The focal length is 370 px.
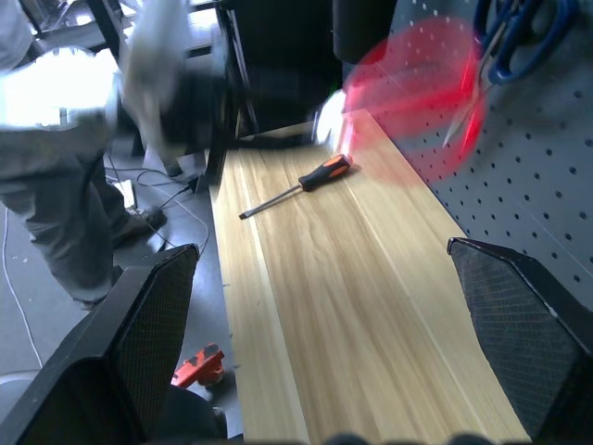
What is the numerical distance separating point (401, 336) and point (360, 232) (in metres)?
0.141

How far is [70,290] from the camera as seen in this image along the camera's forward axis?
100.3 centimetres

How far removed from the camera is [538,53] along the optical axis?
0.748ft

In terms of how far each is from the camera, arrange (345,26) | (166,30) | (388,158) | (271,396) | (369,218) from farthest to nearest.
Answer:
(388,158)
(369,218)
(345,26)
(271,396)
(166,30)

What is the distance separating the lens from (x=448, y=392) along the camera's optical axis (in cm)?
31.7

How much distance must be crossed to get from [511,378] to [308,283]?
1.102 ft

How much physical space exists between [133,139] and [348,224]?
29.4cm

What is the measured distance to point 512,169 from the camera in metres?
0.322

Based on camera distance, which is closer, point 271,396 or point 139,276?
point 139,276

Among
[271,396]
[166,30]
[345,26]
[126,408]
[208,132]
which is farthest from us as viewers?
[345,26]

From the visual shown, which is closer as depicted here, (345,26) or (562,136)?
(562,136)

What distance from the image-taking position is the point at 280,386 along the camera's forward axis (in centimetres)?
33.6

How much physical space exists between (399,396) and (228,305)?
19.4cm

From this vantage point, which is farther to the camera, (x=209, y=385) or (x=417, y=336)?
(x=209, y=385)

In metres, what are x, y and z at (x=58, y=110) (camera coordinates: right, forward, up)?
(-0.142, 0.220, 0.068)

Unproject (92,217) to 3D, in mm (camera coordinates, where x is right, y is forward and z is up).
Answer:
(-510, 927, 14)

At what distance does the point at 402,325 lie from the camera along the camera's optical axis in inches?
14.23

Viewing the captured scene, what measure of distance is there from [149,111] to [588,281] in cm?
33.4

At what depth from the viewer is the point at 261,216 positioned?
493 millimetres

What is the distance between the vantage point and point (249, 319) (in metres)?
0.387

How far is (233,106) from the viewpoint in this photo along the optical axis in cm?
22.3

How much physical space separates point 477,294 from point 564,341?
0.030 metres

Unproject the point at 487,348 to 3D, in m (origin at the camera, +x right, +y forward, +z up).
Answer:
(0.047, 0.086, -0.030)
